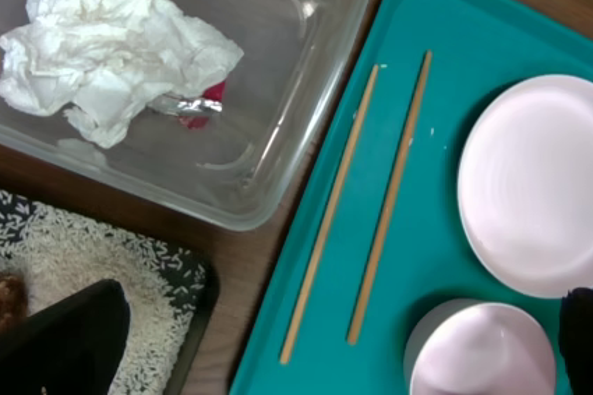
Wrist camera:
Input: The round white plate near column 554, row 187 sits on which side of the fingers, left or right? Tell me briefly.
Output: Pretty sure it's right.
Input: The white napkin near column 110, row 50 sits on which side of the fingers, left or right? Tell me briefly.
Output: Pretty sure it's left.
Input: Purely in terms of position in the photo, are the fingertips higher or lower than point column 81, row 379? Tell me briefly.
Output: In the photo, the fingertips appear higher than point column 81, row 379.
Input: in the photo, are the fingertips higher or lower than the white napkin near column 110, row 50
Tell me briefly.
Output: In the photo, the fingertips appear lower than the white napkin near column 110, row 50.
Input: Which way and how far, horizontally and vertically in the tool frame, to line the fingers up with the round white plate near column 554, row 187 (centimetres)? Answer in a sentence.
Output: It's 18 cm right and 13 cm down in the gripper's frame.
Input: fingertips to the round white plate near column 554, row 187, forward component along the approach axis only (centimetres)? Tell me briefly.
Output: Approx. 27 cm.
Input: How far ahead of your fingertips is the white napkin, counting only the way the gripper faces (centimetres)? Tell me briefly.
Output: Something like 19 cm.
